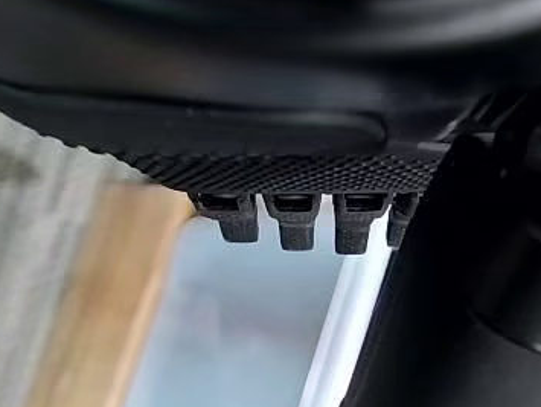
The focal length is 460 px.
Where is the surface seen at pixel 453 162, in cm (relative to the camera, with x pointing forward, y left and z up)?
(6.2, -2.5, 0.6)

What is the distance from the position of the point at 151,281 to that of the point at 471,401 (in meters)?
0.546

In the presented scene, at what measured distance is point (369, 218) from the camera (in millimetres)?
150

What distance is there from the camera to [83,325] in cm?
62.1

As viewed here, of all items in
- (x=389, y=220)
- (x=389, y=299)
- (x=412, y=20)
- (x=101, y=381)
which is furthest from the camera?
(x=101, y=381)

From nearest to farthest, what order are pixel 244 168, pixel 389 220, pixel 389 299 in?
pixel 389 299
pixel 244 168
pixel 389 220

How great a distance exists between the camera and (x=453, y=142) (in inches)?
2.51

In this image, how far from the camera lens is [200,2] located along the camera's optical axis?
1.93 inches

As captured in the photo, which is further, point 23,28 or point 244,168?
point 244,168

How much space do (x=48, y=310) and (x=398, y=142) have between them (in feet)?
2.332

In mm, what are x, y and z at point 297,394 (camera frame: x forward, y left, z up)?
(375, -22, -163)

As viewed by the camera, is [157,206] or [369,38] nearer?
[369,38]

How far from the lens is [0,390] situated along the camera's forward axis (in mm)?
638

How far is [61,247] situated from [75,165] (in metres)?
0.116

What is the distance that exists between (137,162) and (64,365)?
61.2cm

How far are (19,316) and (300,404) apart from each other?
0.461 meters

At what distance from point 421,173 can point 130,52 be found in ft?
0.186

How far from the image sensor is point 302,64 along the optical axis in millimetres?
52

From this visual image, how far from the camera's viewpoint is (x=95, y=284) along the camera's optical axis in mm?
632

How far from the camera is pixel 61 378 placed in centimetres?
60.9

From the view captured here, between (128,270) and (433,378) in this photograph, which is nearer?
(433,378)

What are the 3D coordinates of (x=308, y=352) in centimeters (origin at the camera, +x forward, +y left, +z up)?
(38.3, -3.2, -12.9)

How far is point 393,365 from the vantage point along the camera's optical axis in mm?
65
